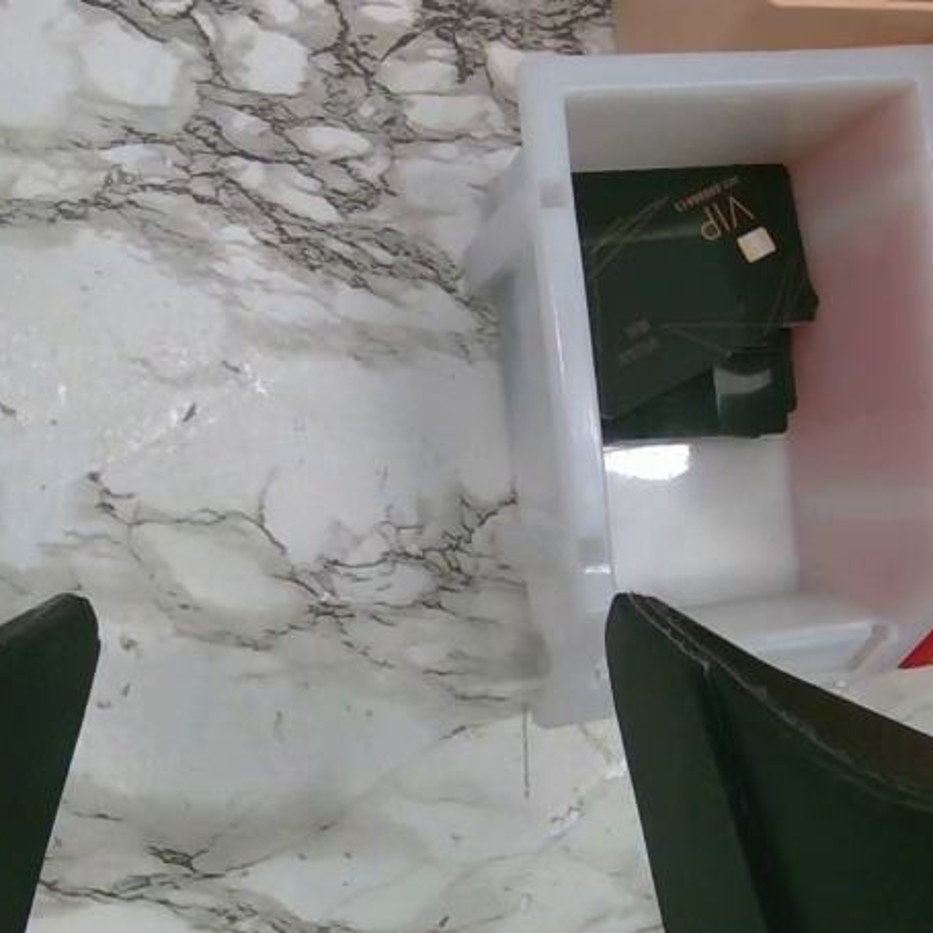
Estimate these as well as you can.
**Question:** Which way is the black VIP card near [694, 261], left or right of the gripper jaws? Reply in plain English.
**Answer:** To reach the black VIP card near [694, 261], the hand has to go right.

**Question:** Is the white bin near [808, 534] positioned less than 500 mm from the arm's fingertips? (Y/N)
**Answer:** Y.

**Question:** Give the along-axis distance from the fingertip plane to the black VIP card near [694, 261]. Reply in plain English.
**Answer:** The forward distance from the fingertips along the approach axis to the black VIP card near [694, 261] is 0.154 m.

